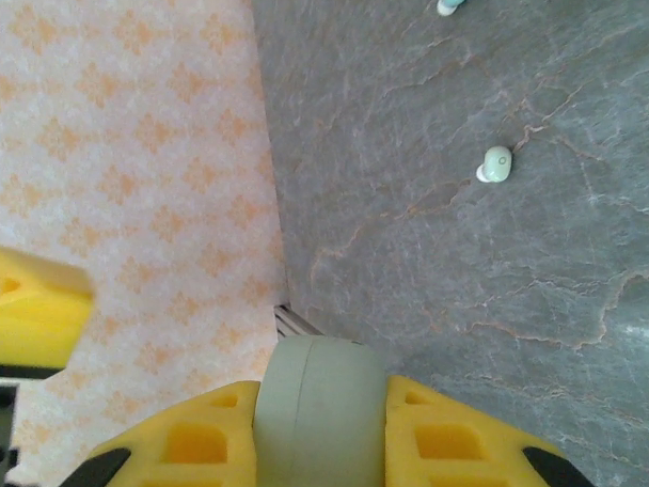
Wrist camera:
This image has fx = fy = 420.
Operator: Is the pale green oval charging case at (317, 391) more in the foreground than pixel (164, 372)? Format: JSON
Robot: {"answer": true}
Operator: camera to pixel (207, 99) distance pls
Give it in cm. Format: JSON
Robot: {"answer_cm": 66.6}
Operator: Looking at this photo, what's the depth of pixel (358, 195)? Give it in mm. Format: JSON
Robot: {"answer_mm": 425}
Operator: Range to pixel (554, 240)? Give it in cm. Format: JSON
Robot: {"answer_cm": 23.8}
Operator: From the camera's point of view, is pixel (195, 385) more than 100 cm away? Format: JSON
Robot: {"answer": false}
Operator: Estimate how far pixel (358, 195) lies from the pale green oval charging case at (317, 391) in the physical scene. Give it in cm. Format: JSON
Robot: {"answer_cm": 35.9}
